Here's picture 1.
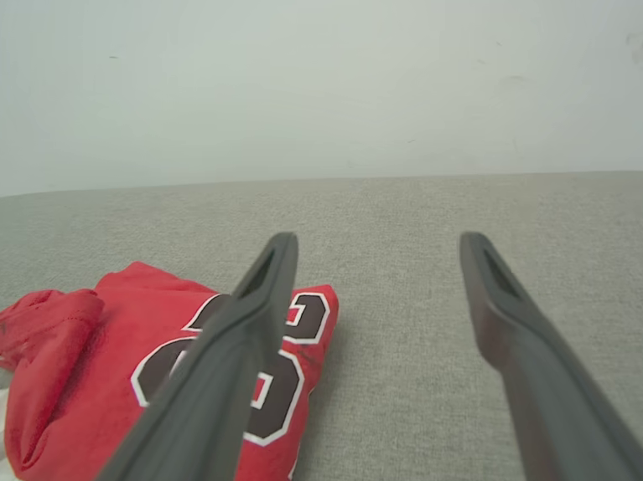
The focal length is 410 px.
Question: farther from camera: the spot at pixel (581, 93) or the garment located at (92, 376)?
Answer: spot at pixel (581, 93)

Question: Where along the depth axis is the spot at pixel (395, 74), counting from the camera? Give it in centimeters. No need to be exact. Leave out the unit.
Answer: 62

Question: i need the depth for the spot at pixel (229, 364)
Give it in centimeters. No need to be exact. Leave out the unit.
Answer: 7

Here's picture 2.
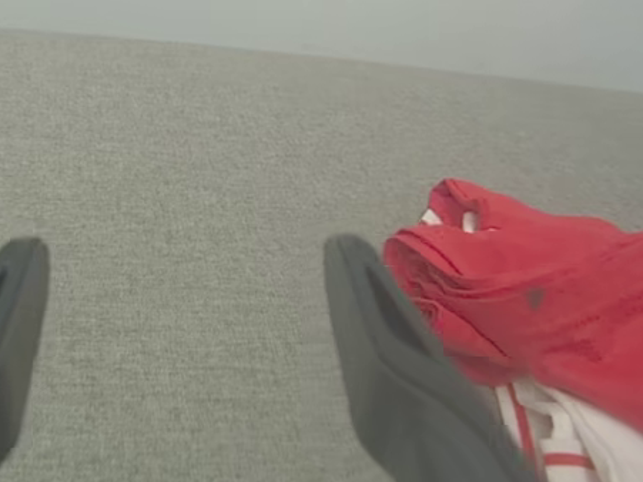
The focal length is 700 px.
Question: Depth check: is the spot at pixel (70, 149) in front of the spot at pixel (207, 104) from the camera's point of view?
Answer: yes

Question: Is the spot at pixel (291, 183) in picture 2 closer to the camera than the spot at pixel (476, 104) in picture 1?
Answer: yes

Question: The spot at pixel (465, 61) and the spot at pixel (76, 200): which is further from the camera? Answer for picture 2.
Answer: spot at pixel (465, 61)

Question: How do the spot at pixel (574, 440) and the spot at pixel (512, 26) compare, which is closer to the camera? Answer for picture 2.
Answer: spot at pixel (574, 440)

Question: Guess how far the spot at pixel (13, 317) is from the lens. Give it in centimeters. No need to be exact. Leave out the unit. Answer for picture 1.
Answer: 27

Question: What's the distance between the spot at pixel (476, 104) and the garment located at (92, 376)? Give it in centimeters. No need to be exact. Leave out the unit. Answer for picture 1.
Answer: 60

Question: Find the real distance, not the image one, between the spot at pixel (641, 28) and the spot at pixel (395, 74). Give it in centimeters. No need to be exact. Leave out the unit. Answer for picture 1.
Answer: 36

